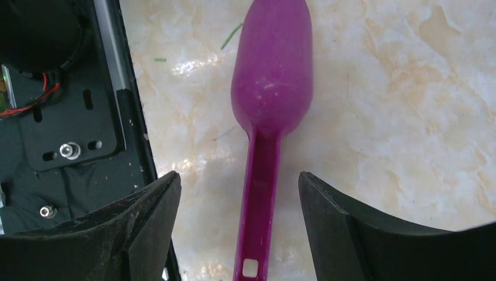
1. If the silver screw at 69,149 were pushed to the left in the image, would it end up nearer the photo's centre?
no
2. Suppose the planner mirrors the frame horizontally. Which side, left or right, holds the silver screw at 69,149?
right
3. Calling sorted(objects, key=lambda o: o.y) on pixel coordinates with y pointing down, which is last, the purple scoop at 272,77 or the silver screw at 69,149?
the silver screw
